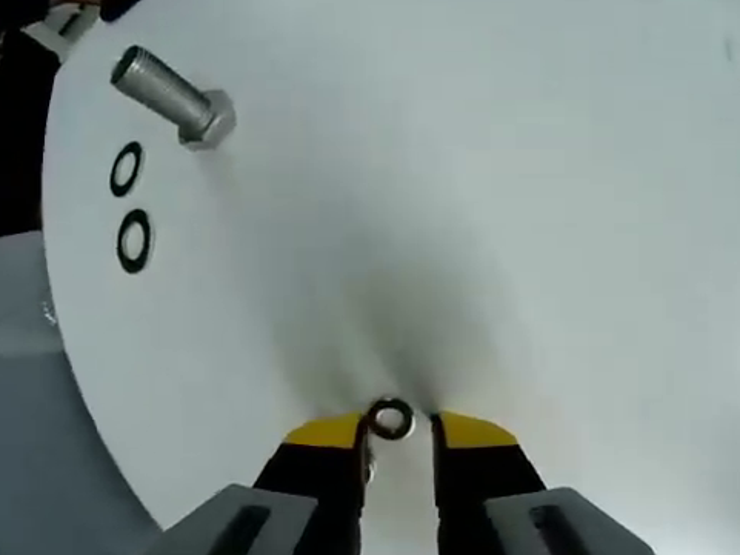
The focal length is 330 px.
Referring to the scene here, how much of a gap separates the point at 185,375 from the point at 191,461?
5.6cm

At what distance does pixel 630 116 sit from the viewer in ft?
0.34

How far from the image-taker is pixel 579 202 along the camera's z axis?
0.366 ft

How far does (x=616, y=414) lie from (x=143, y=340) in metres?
0.24

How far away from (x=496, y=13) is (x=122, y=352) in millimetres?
285

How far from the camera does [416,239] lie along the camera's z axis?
12.3 cm

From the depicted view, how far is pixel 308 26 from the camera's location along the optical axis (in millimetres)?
133

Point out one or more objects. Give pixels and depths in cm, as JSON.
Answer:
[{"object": "white table", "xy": [522, 180], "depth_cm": 11.6}, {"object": "washer", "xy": [390, 418], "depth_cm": 12.4}, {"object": "stud", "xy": [171, 96], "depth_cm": 10.1}]

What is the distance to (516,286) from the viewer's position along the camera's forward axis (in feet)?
0.38

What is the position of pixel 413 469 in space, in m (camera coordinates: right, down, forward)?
(0.018, 0.084, 0.123)

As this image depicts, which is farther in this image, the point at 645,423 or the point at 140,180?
the point at 140,180

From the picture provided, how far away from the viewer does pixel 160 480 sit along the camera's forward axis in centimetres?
15.1

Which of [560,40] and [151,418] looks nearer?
[560,40]

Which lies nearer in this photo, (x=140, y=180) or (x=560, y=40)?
(x=560, y=40)

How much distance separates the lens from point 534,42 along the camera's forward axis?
0.370 ft

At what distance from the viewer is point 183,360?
142 millimetres

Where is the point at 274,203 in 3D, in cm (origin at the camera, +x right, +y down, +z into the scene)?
(-4.1, -3.2, 13.3)

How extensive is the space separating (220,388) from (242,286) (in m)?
0.05
